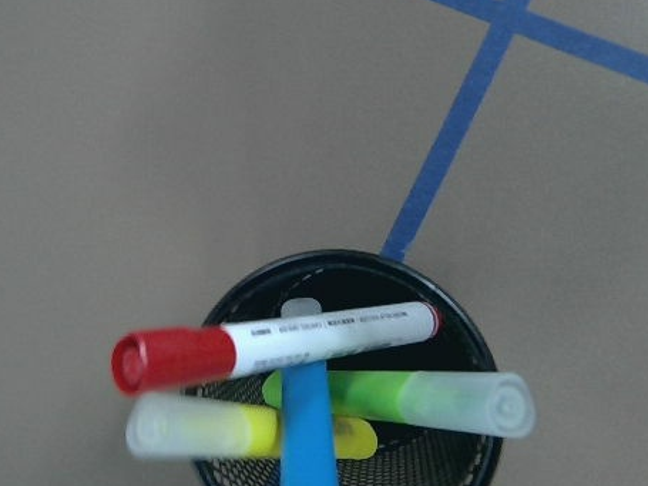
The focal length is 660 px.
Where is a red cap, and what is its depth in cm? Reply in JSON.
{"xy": [168, 358], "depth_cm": 14.2}
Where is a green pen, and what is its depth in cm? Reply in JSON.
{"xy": [486, 402], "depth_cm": 14.7}
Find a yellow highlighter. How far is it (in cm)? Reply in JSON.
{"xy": [168, 426], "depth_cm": 15.4}
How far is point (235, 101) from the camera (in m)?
0.289
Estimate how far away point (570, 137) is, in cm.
26.1
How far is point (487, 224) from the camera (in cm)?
26.7
